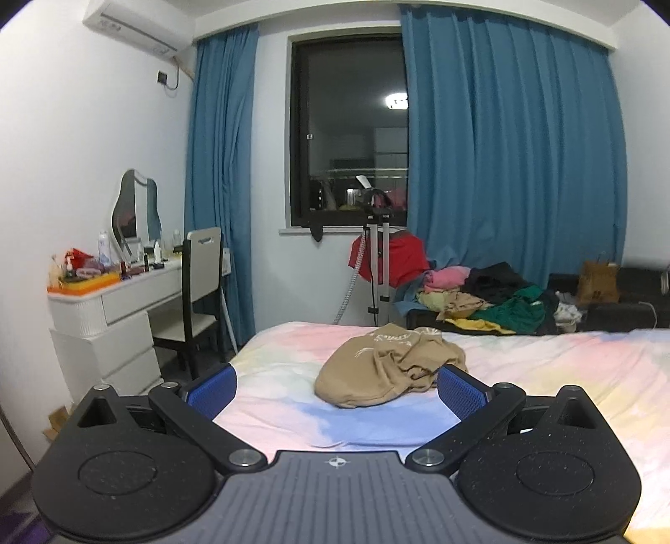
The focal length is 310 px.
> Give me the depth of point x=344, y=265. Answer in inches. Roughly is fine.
77in
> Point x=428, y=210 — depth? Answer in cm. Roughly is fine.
171cm
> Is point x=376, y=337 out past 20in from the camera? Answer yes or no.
yes
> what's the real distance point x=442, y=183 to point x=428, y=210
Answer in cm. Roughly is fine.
18cm
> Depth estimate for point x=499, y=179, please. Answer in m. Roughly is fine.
1.59m
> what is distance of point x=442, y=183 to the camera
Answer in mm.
1630mm
